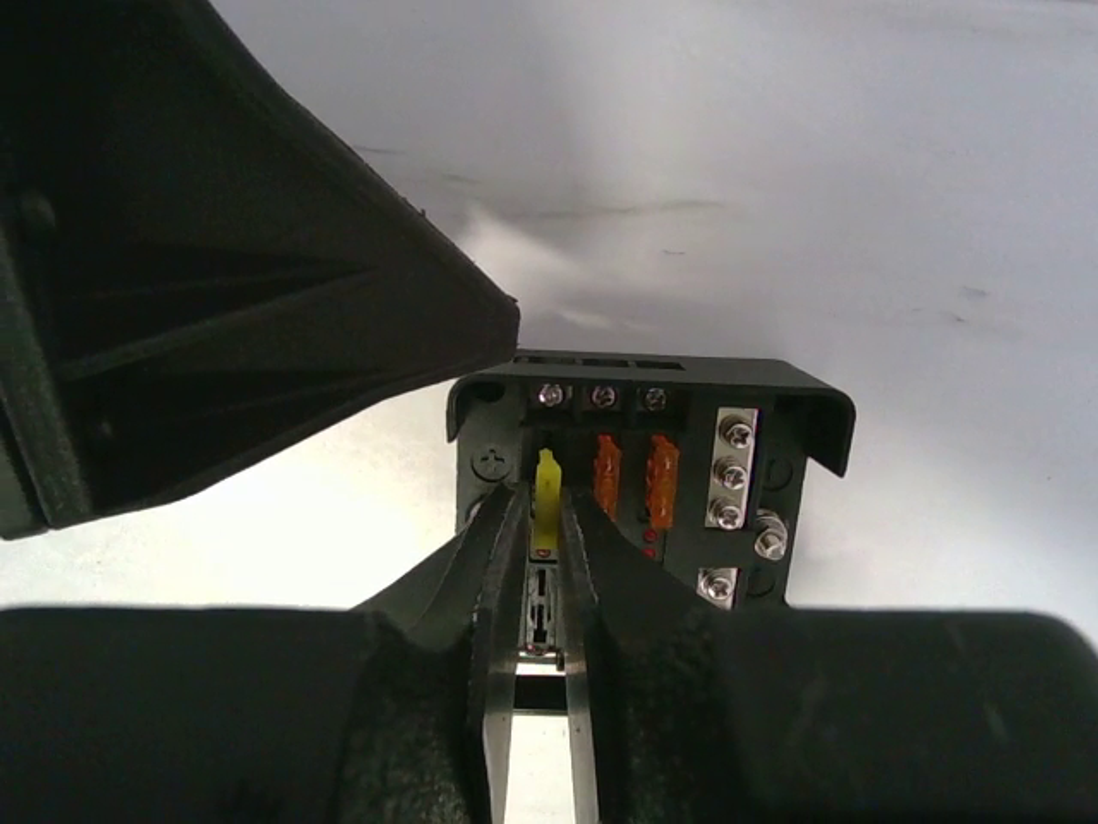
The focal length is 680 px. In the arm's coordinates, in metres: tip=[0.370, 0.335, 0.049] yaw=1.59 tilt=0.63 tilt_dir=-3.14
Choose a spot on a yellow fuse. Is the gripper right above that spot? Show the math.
Yellow fuse: at (546, 481)
Where the gripper would land: (528, 498)
Gap right in the image ~ 0.004 m
Gap up in the image ~ 0.006 m
Image right, in the arm's axes = (cos(yaw), sin(yaw)) = (cos(1.59), sin(1.59)) = (-0.019, 1.000)
Image up, in the arm's axes = (-sin(yaw), cos(yaw)) = (-1.000, -0.019)
Move = gap right * image right + gap up * image up = 0.004 * (-0.019, 1.000) + 0.006 * (-1.000, -0.019) = (-0.006, 0.004) m
Target = tip + move = (0.370, 0.335) + (-0.006, 0.004) = (0.364, 0.339) m
Length of the move = sqrt((-0.006)**2 + 0.004**2) = 0.007 m
Lined up (within 0.02 m)? 0.007 < 0.02, so yes
